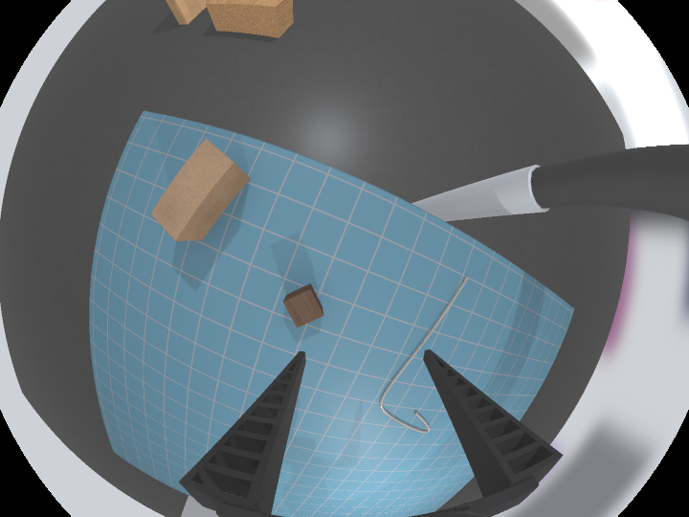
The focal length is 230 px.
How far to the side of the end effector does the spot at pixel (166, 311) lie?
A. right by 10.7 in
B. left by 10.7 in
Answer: B.
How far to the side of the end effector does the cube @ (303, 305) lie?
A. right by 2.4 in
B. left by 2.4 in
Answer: B.
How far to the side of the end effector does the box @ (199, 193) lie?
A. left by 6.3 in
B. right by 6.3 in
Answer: A.
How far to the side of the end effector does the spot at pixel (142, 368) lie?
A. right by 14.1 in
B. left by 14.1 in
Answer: B.
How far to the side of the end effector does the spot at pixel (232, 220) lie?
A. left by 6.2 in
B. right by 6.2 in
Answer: A.
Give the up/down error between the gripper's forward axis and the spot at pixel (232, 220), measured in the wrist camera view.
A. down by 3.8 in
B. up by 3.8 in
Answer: B.
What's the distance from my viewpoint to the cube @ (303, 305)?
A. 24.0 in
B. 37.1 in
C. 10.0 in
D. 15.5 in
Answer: C.
